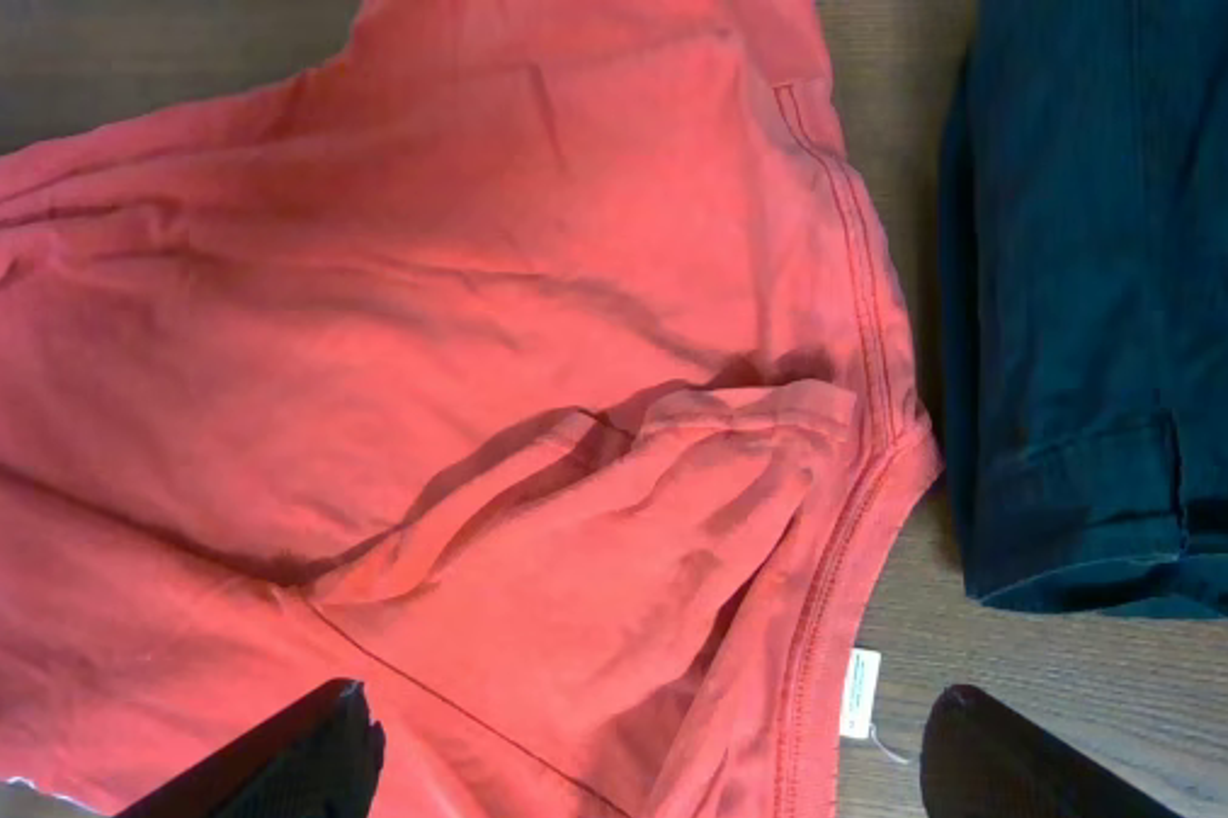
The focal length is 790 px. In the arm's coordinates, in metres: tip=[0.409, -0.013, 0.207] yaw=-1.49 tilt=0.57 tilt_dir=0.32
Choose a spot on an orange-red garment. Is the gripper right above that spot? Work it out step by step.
Orange-red garment: pixel (399, 362)
Where the gripper would land: (734, 596)
Offset right in the image ≈ -0.143 m
Offset up in the image ≈ 0.096 m
Image right, in the arm's axes = (cos(yaw), sin(yaw)) = (cos(-1.49), sin(-1.49)) = (0.081, -0.997)
Image up, in the arm's axes = (-sin(yaw), cos(yaw)) = (0.997, 0.081)
Move = offset right × image right + offset up × image up = -0.143 × (0.081, -0.997) + 0.096 × (0.997, 0.081) = (0.084, 0.150) m
Target = tip + move = (0.409, -0.013) + (0.084, 0.150) = (0.493, 0.137) m
Distance to move = √(0.084² + 0.150²) = 0.172 m
Lined up (within 0.02 m)? 0.172 ≥ 0.02, so no
